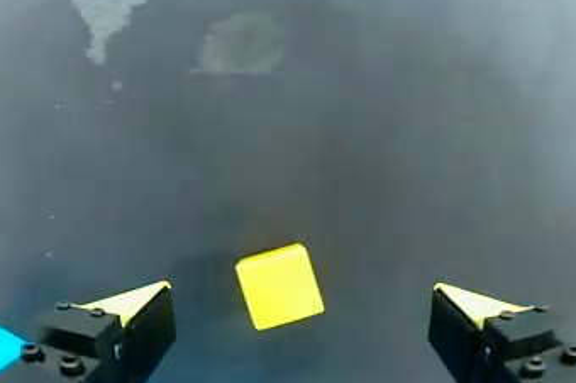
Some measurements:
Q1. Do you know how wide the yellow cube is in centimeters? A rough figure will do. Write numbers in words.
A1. three centimetres

